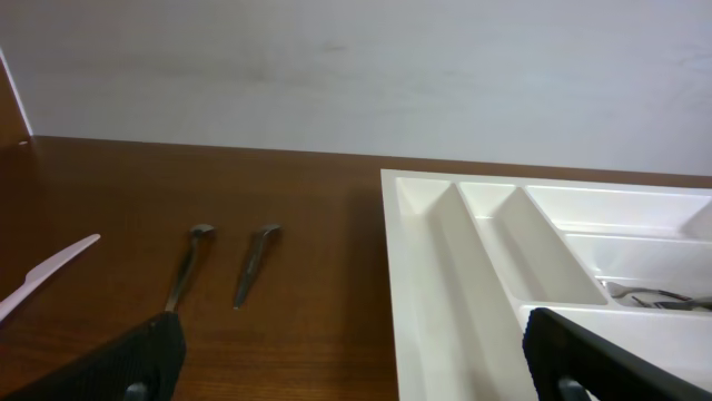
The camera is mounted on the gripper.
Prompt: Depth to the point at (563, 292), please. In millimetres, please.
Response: Depth: 332 mm.

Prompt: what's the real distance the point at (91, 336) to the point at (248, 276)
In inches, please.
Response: I get 5 in.

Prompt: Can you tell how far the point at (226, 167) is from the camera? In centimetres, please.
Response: Around 55 cm.

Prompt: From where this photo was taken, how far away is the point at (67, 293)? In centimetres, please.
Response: 32 cm from the camera.

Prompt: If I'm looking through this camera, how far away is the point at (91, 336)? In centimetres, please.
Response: I'd say 28 cm.

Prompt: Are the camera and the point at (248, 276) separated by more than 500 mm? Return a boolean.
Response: false

